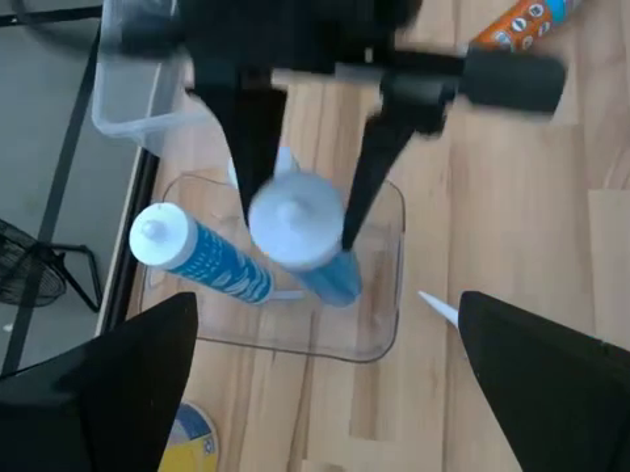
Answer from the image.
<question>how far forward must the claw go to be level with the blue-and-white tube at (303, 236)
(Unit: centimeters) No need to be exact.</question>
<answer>9</answer>
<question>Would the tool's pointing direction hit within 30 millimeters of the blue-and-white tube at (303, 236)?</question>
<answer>yes</answer>
